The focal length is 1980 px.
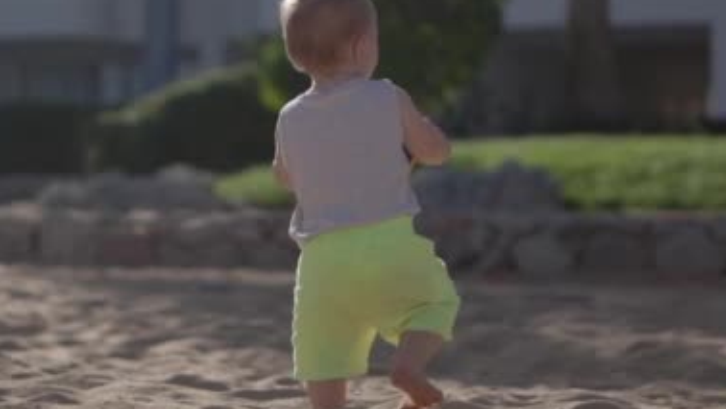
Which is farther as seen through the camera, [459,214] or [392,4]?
[392,4]

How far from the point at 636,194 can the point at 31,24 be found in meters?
15.5

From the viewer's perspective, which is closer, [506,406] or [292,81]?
[506,406]

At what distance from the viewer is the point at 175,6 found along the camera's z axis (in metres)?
26.4

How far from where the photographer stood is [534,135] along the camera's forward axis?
17216 mm

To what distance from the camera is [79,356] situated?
7.44 m

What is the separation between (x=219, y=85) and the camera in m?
19.3

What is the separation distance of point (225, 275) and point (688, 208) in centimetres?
300

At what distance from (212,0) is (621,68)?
18.0 ft

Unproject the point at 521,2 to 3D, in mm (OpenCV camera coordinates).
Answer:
(1818, -2314, 22729)

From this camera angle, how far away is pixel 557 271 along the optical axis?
11.0m

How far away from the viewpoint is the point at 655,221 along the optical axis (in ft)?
35.9

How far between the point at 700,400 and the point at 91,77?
24.1 m

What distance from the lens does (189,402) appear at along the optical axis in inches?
225

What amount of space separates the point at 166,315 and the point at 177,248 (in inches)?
116

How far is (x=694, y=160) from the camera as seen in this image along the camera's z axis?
1312 cm

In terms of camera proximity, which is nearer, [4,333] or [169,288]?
[4,333]

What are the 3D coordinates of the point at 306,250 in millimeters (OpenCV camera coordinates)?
(-149, 121, 5189)

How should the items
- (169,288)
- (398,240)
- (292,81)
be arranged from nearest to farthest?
1. (398,240)
2. (169,288)
3. (292,81)

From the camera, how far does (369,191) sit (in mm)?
5141

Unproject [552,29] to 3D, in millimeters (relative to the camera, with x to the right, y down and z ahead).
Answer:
(2204, -2038, 23109)

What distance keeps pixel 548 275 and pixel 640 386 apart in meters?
4.31

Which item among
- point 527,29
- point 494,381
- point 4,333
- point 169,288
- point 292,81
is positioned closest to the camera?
point 494,381
